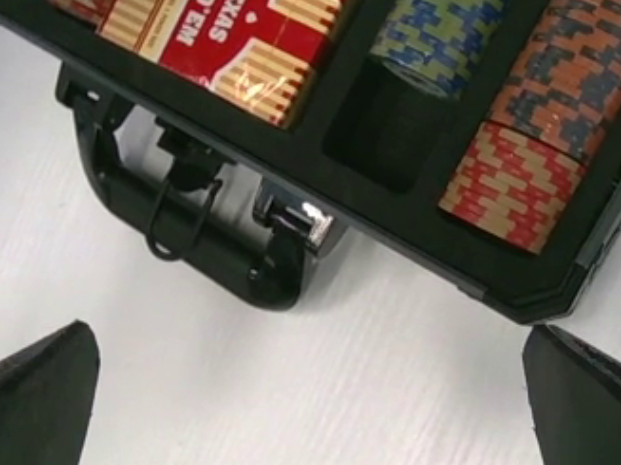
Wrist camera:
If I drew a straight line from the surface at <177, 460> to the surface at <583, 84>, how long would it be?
246mm
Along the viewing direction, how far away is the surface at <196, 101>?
308mm
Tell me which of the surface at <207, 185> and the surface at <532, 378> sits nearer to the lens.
the surface at <532, 378>
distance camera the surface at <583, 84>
235mm
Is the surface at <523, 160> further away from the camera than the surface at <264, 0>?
no
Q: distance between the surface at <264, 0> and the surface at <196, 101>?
50mm
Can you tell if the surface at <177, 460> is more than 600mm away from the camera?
no
